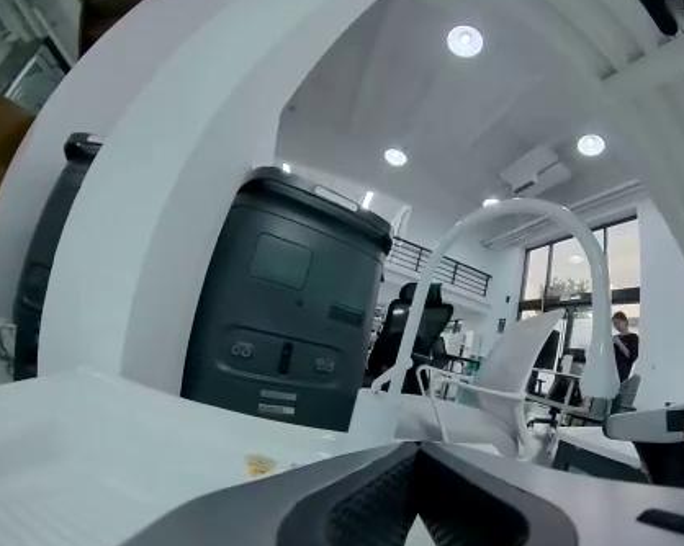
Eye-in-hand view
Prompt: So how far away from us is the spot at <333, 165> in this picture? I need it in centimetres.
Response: 628.8 cm.

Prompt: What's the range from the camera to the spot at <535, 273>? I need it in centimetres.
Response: 535.7 cm.

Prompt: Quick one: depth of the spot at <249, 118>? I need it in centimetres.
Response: 55.0 cm.

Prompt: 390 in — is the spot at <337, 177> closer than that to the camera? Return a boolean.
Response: True

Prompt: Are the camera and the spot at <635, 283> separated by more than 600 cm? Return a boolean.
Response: False

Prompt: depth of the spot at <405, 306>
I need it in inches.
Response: 66.4 in.

